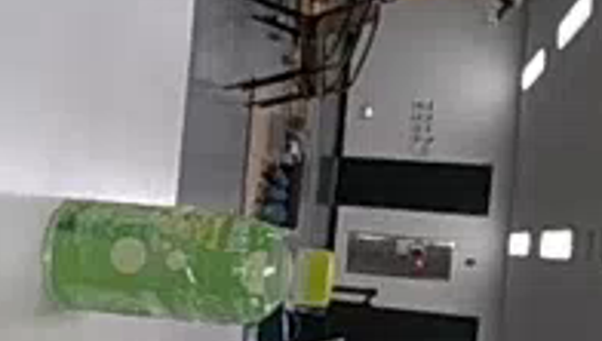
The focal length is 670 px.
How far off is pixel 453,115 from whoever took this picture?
36.2 feet
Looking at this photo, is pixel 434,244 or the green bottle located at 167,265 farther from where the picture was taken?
pixel 434,244
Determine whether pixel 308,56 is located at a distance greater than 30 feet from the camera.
no
